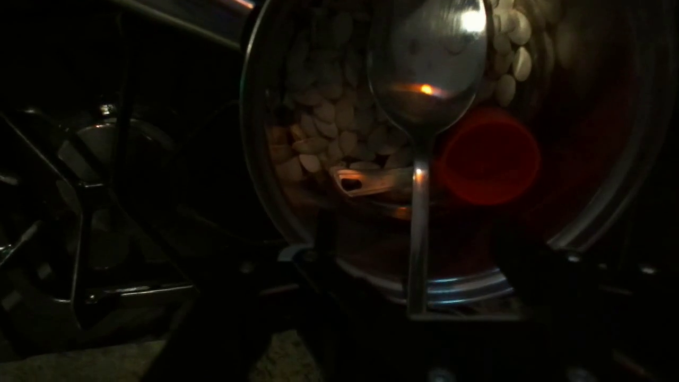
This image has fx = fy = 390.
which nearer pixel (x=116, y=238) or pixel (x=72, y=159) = pixel (x=72, y=159)
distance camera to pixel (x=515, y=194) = 0.226 metres
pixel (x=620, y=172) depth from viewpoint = 0.179 metres
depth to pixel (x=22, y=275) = 0.318 metres
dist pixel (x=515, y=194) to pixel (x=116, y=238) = 0.305 metres
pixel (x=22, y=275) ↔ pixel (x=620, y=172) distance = 0.420 metres
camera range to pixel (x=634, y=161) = 0.175 metres
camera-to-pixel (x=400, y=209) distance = 0.254 metres
